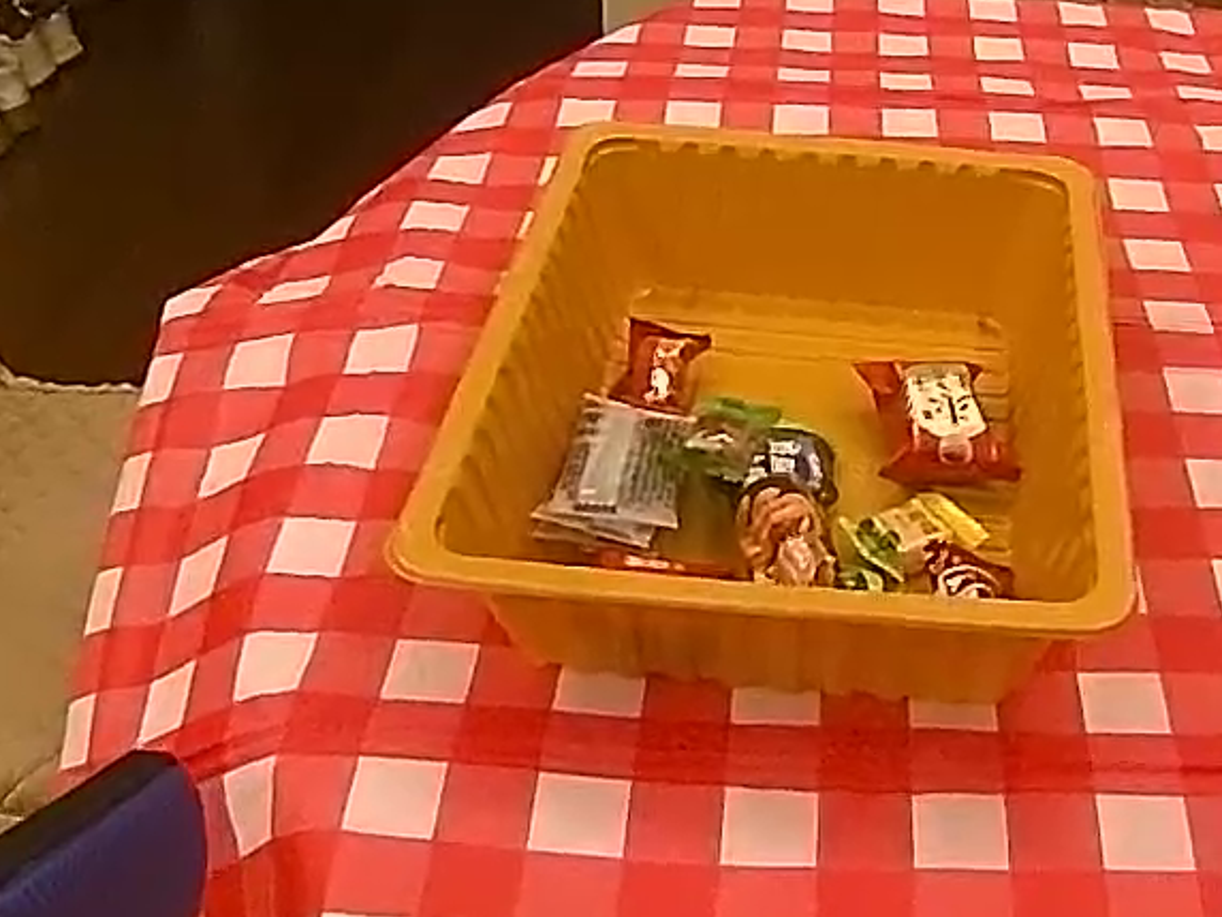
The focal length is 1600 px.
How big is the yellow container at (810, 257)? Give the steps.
True size ≈ 21.7 cm
Edge pixels: (458, 386), (1120, 438)
Size in pixels = √((1120 − 458)² + (438 − 386)²) = 664 px
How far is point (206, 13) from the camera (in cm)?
288.2
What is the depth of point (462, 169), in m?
0.774
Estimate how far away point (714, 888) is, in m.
0.438
